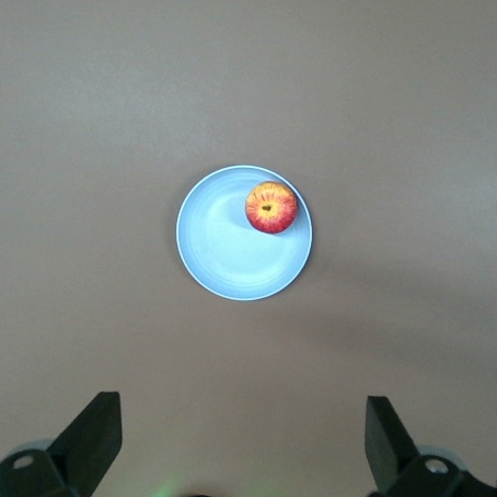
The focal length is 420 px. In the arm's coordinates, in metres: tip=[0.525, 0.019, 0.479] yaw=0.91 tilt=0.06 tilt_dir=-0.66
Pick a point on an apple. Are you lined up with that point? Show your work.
Apple: at (272, 201)
Where the gripper would land: (263, 257)
Gap right in the image ≈ 0.016 m
Gap up in the image ≈ 0.084 m
Image right, in the arm's axes = (cos(yaw), sin(yaw)) = (cos(0.91), sin(0.91)) = (0.614, 0.790)
Image up, in the arm's axes = (-sin(yaw), cos(yaw)) = (-0.790, 0.614)
Move = gap right × image right + gap up × image up = 0.016 × (0.614, 0.790) + 0.084 × (-0.790, 0.614) = (-0.057, 0.064) m
New position = tip + move = (0.525, 0.019) + (-0.057, 0.064) = (0.468, 0.083) m
Distance to move = √((-0.057)² + 0.064²) = 0.086 m
Lined up (within 0.02 m)? 0.086 ≥ 0.02, so no
